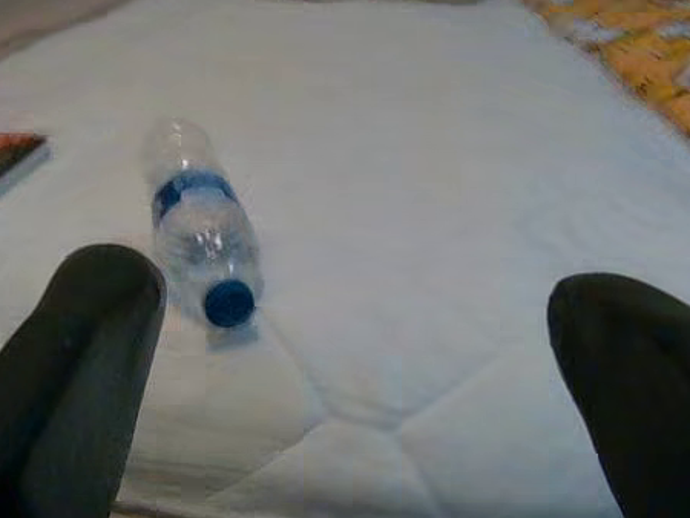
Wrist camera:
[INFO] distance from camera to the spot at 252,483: 0.33 meters
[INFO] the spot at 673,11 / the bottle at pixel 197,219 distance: 1.13 meters
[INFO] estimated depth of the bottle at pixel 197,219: 0.38 meters
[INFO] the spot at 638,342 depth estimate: 0.08 meters
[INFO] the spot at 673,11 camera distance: 1.16 meters
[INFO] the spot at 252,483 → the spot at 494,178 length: 0.34 meters
